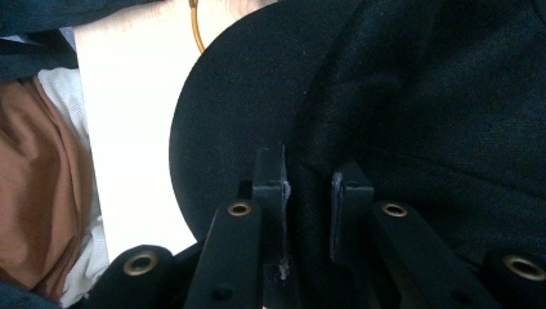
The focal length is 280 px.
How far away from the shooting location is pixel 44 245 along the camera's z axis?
0.349m

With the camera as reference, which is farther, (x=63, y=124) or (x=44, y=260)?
(x=63, y=124)

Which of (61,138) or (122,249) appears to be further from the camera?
(61,138)

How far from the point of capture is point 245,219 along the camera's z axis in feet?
0.230

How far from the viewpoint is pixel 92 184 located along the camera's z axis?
1.345 ft

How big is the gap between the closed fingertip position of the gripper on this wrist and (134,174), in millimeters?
318

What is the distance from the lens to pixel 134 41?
0.393 m

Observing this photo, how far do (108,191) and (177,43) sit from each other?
0.223 metres

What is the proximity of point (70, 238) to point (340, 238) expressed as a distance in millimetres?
420

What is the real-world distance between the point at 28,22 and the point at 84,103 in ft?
0.369

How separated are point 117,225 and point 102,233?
0.072 meters

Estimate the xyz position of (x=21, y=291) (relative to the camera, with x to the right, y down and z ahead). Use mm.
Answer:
(-309, 169, 343)

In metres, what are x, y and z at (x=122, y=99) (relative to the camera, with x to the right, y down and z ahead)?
(-0.204, -0.074, 0.379)

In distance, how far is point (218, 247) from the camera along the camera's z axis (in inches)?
2.38

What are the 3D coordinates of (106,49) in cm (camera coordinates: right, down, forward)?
(-23.2, -14.6, 38.8)

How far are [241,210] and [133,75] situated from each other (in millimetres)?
382

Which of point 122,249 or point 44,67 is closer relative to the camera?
point 122,249

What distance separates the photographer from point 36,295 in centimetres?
35.5

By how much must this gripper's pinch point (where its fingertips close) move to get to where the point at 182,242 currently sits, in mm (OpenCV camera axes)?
(-125, 108, 248)

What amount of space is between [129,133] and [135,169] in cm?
5.0

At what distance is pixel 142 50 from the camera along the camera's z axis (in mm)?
392

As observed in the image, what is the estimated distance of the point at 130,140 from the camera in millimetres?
372

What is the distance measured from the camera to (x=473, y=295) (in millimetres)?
47

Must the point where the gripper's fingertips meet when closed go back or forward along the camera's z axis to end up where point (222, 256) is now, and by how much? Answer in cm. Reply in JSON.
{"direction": "back", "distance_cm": 5.5}

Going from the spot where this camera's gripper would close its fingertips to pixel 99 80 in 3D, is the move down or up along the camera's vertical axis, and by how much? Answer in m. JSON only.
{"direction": "up", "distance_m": 0.108}
